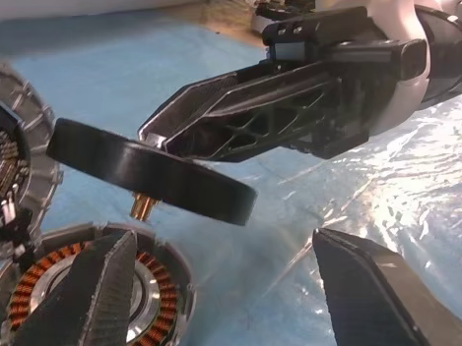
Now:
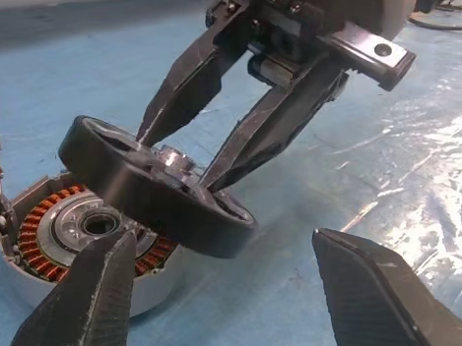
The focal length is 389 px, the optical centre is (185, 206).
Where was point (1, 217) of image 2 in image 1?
moved
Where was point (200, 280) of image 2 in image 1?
hidden
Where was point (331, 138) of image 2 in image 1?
[277, 166]
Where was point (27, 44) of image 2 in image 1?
out of view
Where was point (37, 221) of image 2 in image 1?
moved
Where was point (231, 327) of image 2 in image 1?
out of view
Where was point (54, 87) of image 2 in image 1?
out of view
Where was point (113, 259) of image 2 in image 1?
on the gripper
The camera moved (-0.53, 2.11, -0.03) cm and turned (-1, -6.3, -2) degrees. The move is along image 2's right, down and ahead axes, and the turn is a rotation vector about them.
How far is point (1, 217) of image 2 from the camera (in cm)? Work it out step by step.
Match in image 1: it moved, so can't triangulate
Estimated depth ≈ 17.1 cm
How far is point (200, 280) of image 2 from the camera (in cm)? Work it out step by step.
Match in image 1: hidden, so can't triangulate
Estimated depth ≈ 20.5 cm
